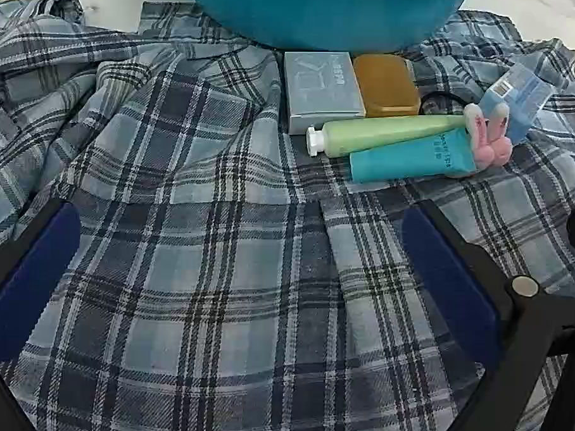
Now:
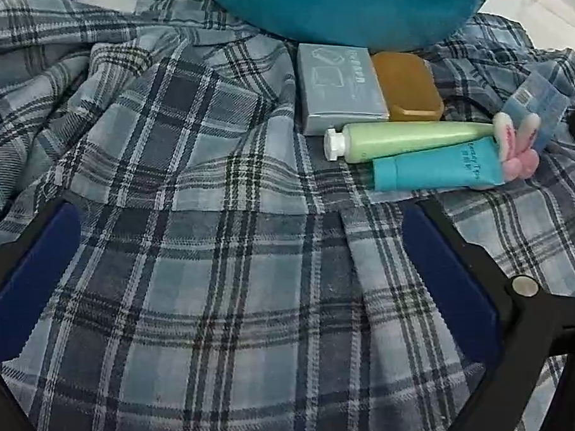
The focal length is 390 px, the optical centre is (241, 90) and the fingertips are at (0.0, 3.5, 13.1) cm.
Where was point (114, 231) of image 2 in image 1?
[120, 223]
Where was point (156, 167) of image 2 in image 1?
[156, 167]
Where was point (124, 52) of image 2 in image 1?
[126, 68]
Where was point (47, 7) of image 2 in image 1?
[57, 31]
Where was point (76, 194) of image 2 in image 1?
[86, 192]
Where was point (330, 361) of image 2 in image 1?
[308, 334]
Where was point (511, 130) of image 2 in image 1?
[481, 119]
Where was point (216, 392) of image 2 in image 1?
[205, 361]
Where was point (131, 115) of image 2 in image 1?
[133, 123]
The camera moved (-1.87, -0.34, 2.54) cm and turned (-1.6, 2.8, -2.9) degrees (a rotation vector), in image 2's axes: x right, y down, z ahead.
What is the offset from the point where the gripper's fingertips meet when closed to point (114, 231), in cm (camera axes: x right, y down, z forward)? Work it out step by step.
Same point in image 1: (120, 223)
Lens distortion: significant, but it mostly cancels in the depth
With the camera's turn undone = (120, 223) rotated by (1.6, -2.8, 2.9) degrees = (94, 206)
Shift in y = 206 − 231 = -25 px
Pixels from centre = 206 − 90 = 116 px
Depth = (focal length × move down − pixels from centre × move ahead) / shift = (390 × (-0.34) − 116 × 2.54) / (-25) = (-132.6 − 294.64) / (-25) = -427.24 / (-25) = 17.1 cm
Right of the camera ≈ -6.0 cm
Down from the camera ≈ 6.8 cm
From the fingertips = (right, down, depth) − fingertips = (-6.0, 6.8, 17.1) − (0.0, 3.5, 13.1) = (-6.0, 3.3, 4.0) cm
Between the fingers? no
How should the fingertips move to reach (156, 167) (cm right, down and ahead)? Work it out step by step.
Same point in image 1: (156, 167)
Lens distortion: small
With the camera's turn undone = (156, 167) rotated by (1.6, -2.8, 2.9) degrees = (133, 152)
Shift in x = 133 − 156 = -23 px
Pixels from centre = 133 − 241 = -108 px
Depth = (focal length × move right − pixels from centre × move ahead) / shift = (390 × (-1.87) − (-108) × 2.54) / (-23) = (-729.3 − (-274.32)) / (-23) = -454.98 / (-23) = 19.8 cm
Right of the camera = (x − centre x) × depth / focal length = (156 − 241) × 19.8 / 390 = -4.3 cm
Down from the camera = (y − centre y) × depth / focal length = (167 − 90) × 19.8 / 390 = 3.9 cm
From the fingertips = (right, down, depth) − fingertips = (-4.3, 3.9, 19.8) − (0.0, 3.5, 13.1) = (-4.3, 0.4, 6.7) cm
Between the fingers? no
